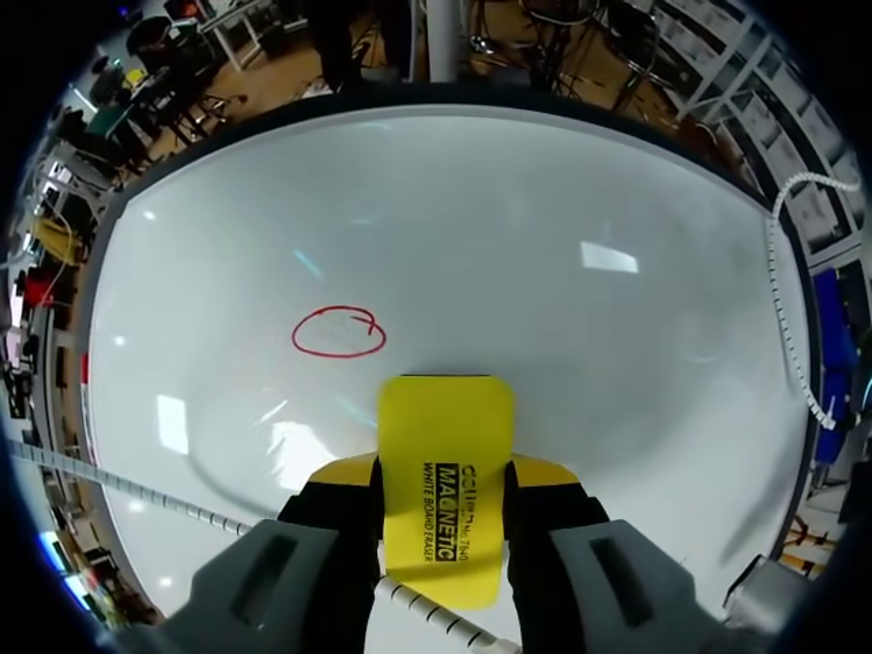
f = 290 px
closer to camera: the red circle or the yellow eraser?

The yellow eraser.

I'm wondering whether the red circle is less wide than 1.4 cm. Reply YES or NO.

NO.

